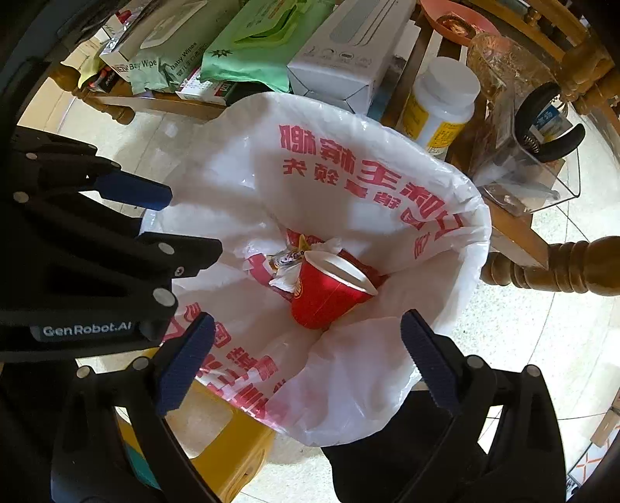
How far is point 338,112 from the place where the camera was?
0.14m

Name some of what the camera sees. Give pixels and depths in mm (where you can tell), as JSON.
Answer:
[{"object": "clear container", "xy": [534, 170]}, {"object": "red paper cup", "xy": [325, 296], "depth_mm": 252}, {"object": "small yellow wrapper", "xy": [285, 259], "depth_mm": 325}]

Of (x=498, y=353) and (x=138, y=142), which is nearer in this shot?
(x=498, y=353)

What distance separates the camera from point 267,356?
0.20 metres

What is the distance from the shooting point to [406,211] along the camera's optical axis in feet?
0.68

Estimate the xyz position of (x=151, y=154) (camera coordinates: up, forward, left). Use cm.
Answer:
(21.2, 42.2, 35.7)

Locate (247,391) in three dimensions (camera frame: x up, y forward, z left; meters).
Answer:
(-0.108, 0.152, 0.047)

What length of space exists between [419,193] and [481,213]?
54 millimetres

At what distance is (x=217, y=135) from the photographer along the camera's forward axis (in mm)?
156

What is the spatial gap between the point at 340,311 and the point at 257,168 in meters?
0.18

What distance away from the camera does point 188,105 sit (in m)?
0.22

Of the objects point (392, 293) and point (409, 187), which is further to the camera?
point (392, 293)

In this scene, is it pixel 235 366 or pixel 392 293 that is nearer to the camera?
pixel 235 366

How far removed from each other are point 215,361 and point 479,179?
0.889 feet

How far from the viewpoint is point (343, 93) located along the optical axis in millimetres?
145

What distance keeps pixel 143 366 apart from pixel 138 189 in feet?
0.34

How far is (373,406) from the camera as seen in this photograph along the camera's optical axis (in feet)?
0.43

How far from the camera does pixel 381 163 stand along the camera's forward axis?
0.17 meters
